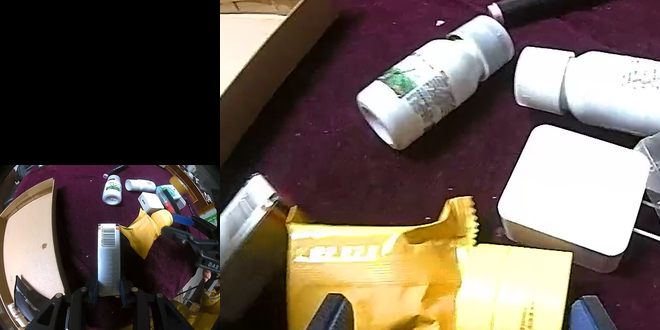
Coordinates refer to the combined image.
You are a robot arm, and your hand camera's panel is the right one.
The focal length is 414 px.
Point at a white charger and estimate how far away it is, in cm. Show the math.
Pixel: (566, 195)
Endpoints: (510, 175), (636, 217)
Size in the image = sqrt((636 - 510)^2 + (217 - 175)^2) = 133 px
True size ≈ 5.0 cm
Distance = focal length * true size / size in the image = 414 * 5.0 / 133 = 15.6 cm
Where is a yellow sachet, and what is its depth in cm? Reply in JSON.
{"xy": [365, 296], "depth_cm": 14.4}
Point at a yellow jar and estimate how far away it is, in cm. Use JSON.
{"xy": [519, 309], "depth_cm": 12.7}
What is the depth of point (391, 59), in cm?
24.0
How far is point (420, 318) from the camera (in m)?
0.141
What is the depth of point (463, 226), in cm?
15.2
